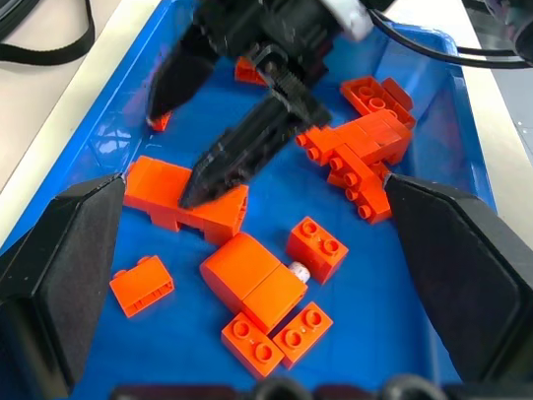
<question>After a left-right flip of the picture, where would the squarish orange block @ (140, 287) sit relative to the long orange block @ (301, 333): right or left?</question>
<answer>right</answer>
<question>To start with the rightmost of the two items in the image, which should the arm pick up, the long orange block @ (301, 333) or the squarish orange block @ (140, 287)?</question>
<answer>the long orange block</answer>
